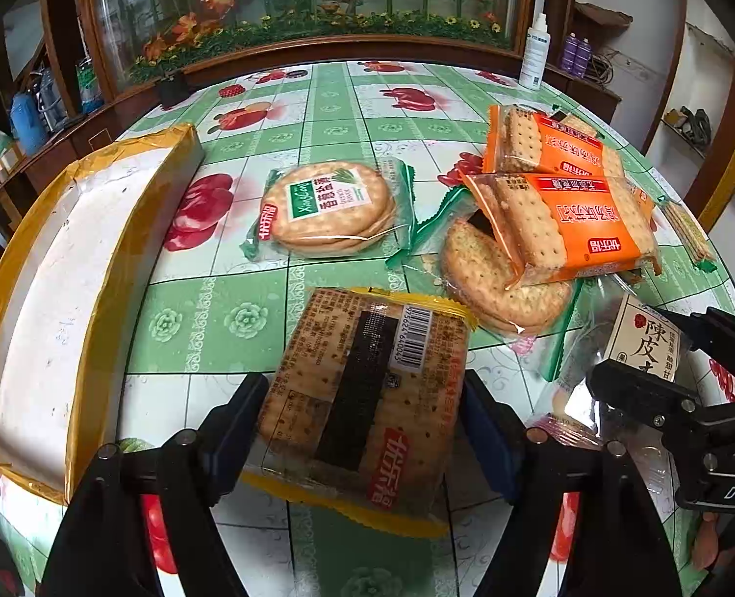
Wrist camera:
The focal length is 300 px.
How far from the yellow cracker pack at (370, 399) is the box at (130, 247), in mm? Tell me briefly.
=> I'd say 148 mm.
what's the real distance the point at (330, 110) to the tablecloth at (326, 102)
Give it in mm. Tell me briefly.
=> 31 mm or so.
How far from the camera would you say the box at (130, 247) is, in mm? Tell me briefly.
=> 127 mm from the camera.
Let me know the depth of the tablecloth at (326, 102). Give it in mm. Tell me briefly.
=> 298 mm, roughly.
